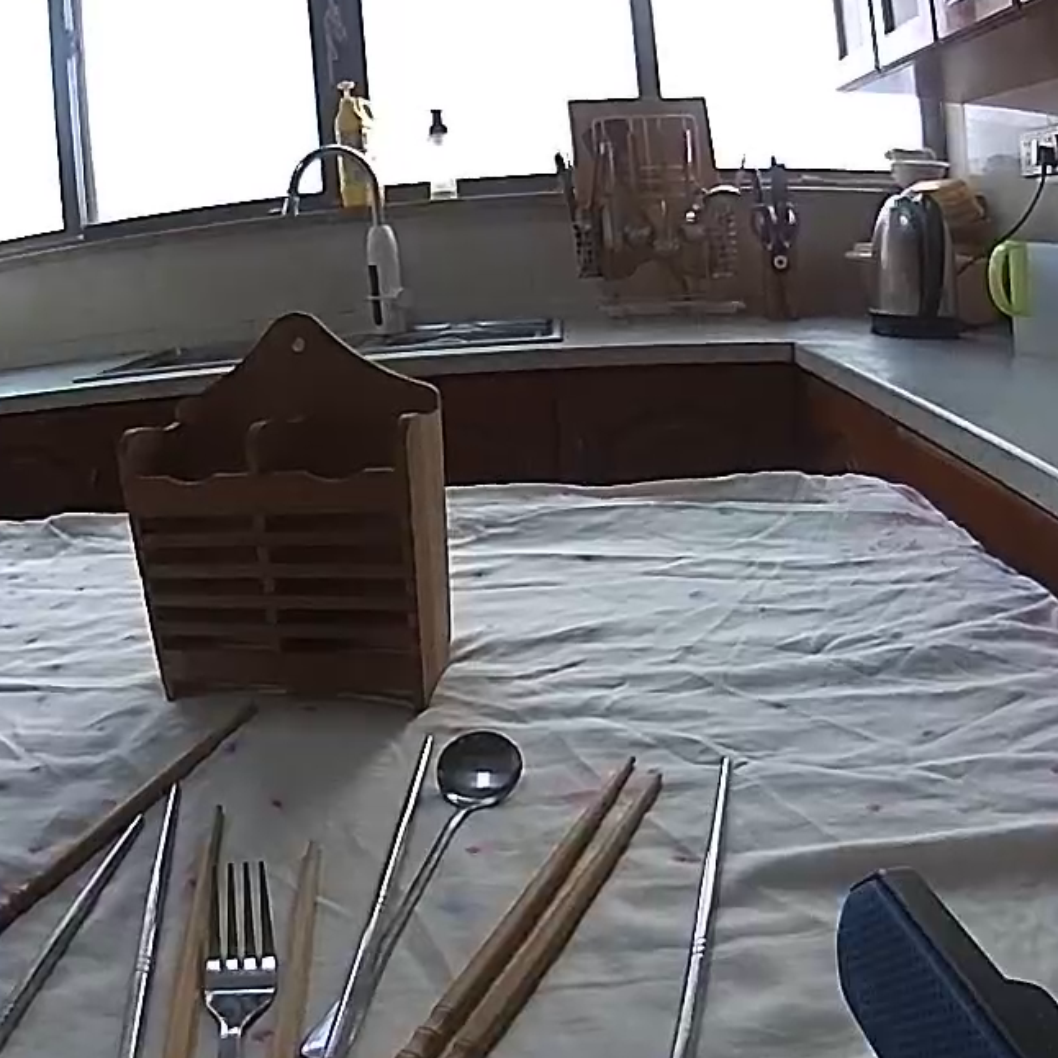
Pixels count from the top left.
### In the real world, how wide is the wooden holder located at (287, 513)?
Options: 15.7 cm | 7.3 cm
15.7 cm

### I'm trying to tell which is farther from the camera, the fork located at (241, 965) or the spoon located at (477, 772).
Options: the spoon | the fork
the spoon

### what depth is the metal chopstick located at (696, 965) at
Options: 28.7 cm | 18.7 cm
28.7 cm

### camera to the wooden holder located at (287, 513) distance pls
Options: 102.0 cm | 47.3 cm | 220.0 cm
47.3 cm

